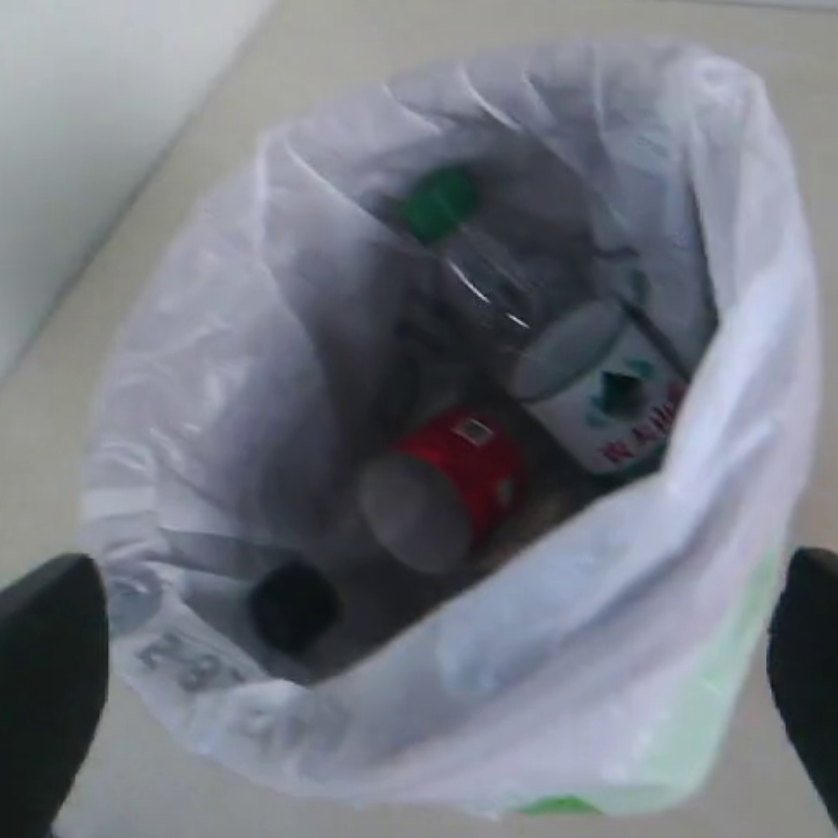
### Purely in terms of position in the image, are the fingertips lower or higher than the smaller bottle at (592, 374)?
lower

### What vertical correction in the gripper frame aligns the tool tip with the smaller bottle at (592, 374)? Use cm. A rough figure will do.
down by 5 centimetres

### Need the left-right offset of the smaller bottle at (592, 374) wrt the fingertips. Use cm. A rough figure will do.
right by 7 centimetres

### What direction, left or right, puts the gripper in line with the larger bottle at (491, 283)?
right

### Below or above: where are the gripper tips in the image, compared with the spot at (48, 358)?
below

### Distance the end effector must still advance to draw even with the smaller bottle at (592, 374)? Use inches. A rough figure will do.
9 inches

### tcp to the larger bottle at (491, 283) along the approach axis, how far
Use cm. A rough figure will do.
27 centimetres

